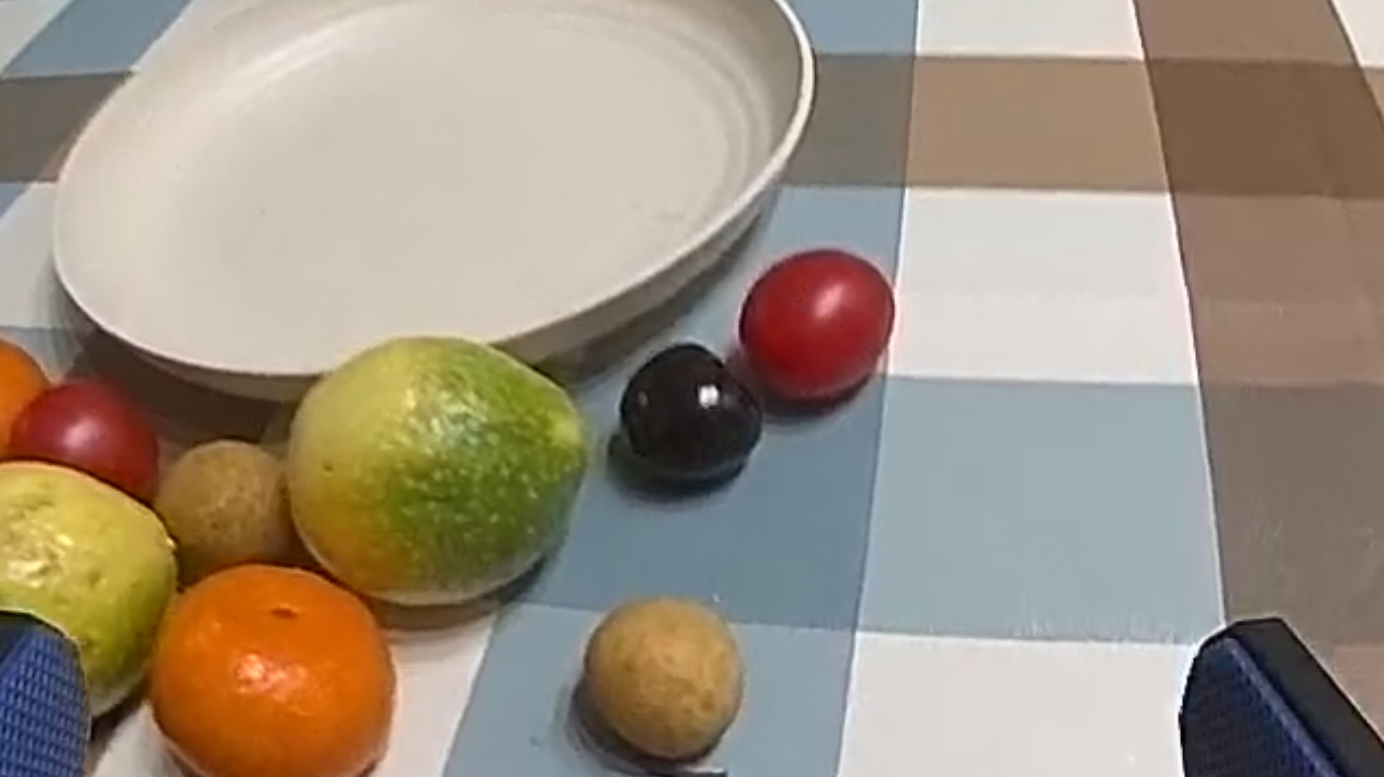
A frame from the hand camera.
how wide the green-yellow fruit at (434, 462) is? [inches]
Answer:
Approximately 2.0 in.
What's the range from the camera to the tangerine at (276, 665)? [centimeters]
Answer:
That's 19.8 cm.
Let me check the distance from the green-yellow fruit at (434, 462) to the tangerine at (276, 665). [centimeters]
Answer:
About 4.3 cm apart.
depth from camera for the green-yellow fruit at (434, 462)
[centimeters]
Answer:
The green-yellow fruit at (434, 462) sits about 21.6 cm away.
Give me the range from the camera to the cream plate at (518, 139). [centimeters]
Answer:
That's 35.5 cm.
